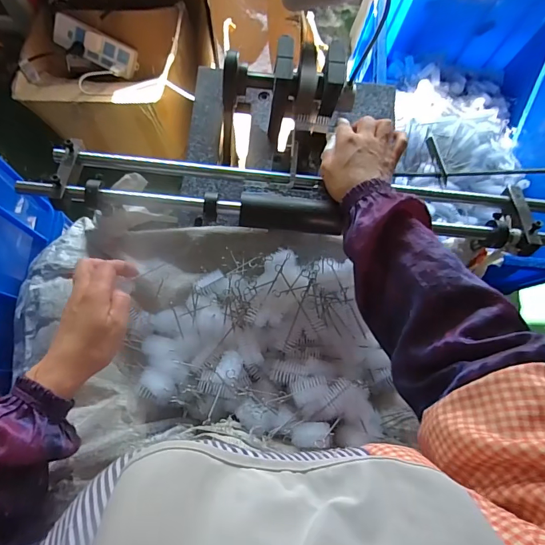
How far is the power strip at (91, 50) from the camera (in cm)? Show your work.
Opposite edges: (53, 26), (137, 70)
Physical size ≈ 25.5 cm
Apparent size = √((137 - 53)² + (70 - 26)²) = 95 px
Focal length ≈ 410 px
Depth = focal length × physical size / apparent size = 410 × 25.5 / 95 = 110.1 cm
